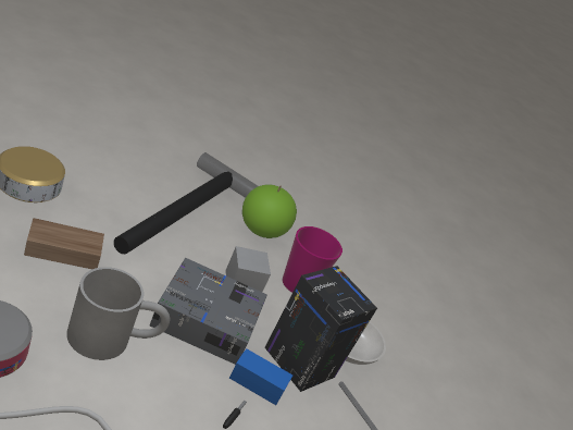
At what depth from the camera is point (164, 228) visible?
38.23 inches

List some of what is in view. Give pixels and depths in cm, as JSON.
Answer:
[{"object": "mug", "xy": [107, 326], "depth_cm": 73.6}, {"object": "cube", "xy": [249, 268], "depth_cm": 91.6}, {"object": "cup", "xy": [308, 260], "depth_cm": 93.9}]

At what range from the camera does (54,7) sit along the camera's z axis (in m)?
1.42

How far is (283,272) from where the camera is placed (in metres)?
1.01

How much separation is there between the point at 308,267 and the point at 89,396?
0.34m

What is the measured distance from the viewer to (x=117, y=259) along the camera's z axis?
90.5cm

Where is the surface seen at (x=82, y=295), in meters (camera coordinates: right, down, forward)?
(-0.211, 0.083, 0.731)

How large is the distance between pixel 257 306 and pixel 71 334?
223 mm

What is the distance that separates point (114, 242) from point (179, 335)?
16.4 cm

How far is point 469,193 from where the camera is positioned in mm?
1447

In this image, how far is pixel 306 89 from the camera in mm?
1553

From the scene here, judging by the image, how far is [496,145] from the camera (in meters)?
1.71

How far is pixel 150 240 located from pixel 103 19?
679 mm

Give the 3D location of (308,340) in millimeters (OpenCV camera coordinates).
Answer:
(25, 144, 815)

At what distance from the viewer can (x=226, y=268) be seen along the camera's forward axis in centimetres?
96.3
